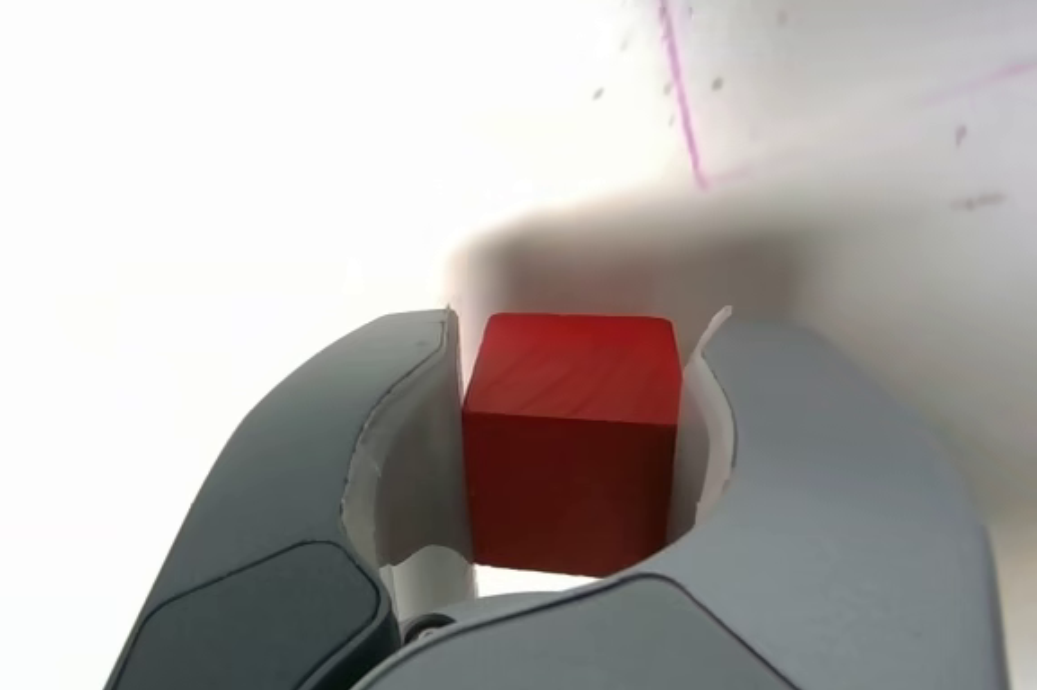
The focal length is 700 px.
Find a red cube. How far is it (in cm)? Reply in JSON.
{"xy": [572, 398], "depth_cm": 12.3}
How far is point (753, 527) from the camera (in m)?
0.067
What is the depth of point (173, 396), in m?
0.212
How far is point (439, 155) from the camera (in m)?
0.154
